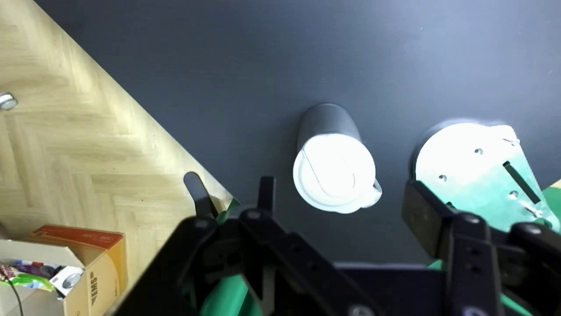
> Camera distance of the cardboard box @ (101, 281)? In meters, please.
1.43 metres
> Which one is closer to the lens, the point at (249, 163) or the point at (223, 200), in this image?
the point at (249, 163)
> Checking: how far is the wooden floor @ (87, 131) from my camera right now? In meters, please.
1.42 metres
